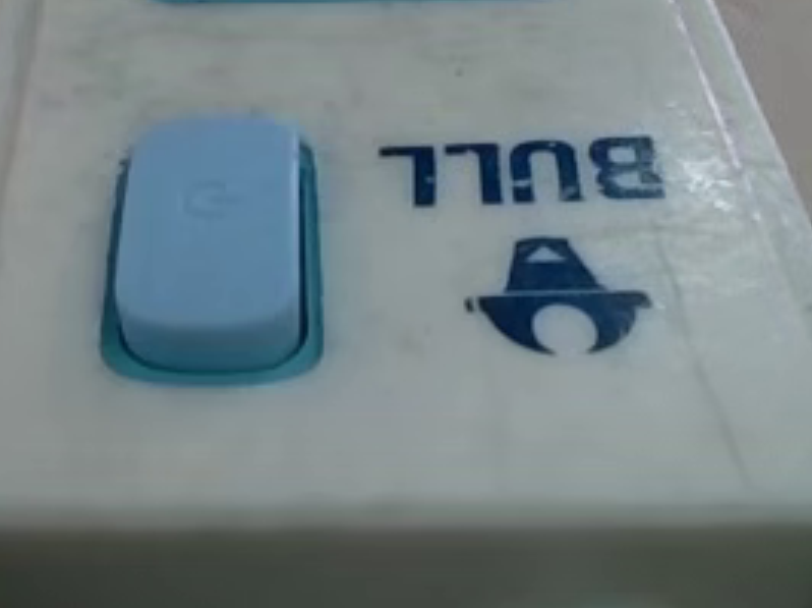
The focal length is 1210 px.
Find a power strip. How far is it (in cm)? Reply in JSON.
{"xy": [392, 386], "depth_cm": 6.7}
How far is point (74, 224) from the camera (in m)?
0.08
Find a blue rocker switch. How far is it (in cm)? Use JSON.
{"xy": [209, 288], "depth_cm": 6.9}
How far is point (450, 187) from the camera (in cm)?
7.8
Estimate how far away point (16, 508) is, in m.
0.06
